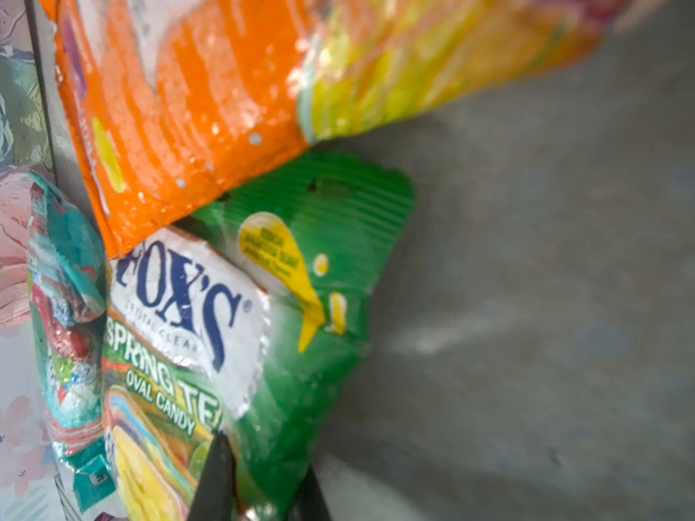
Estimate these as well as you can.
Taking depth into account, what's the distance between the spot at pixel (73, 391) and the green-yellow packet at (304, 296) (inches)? About 5.3 in apart.
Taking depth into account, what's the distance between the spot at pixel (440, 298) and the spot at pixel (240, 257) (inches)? About 1.6 in apart.
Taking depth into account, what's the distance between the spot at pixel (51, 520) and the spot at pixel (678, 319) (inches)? About 31.5 in apart.
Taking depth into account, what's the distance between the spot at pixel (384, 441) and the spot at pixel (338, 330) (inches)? About 1.6 in apart.
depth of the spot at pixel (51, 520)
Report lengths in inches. Close to 19.7 in.
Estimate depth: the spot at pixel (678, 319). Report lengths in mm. Around 60 mm.
